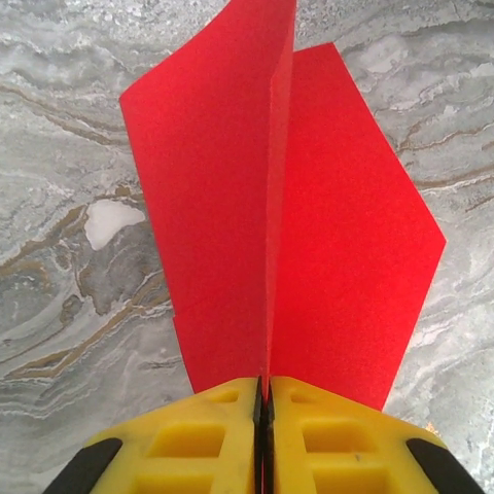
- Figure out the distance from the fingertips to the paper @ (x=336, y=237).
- Approximately 6.6 cm
